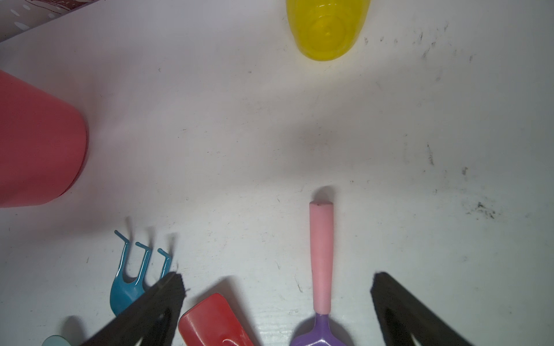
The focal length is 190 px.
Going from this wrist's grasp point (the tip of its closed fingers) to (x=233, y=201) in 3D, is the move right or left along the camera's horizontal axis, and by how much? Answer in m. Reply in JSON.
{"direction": "left", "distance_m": 0.056}

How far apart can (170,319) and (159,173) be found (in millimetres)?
225

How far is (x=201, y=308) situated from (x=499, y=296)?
0.963 ft

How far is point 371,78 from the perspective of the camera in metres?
0.232

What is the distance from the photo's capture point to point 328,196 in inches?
8.72

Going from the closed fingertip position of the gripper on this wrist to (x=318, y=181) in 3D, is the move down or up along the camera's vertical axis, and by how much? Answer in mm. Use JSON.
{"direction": "up", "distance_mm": 39}

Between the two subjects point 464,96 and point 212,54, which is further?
point 212,54

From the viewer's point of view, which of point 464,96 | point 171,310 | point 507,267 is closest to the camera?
point 171,310

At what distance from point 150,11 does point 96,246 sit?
351mm

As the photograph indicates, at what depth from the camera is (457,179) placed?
0.199m

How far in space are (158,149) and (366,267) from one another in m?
0.299

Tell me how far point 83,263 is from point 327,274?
333 millimetres

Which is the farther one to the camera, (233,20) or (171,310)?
(233,20)

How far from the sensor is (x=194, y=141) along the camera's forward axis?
267 mm

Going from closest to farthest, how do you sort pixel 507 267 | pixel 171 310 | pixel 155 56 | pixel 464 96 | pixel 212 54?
1. pixel 171 310
2. pixel 507 267
3. pixel 464 96
4. pixel 212 54
5. pixel 155 56

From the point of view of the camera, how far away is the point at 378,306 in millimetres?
89

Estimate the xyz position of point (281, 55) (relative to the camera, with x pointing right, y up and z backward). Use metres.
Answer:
(0.004, 0.144, -0.260)

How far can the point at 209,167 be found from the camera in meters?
0.256

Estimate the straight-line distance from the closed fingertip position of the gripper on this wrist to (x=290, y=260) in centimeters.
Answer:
13.2

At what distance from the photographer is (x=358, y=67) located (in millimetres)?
237

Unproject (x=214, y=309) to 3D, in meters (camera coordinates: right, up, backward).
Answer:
(-0.069, -0.142, -0.213)

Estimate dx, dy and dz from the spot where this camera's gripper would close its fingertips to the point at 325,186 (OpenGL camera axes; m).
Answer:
(0.055, 0.034, -0.128)

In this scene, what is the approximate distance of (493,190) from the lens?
19.2 cm

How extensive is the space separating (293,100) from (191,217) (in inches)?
7.54

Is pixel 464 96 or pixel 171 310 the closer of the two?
pixel 171 310

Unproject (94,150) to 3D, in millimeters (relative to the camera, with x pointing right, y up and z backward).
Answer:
(-282, 29, -298)

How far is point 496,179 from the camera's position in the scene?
0.632 feet
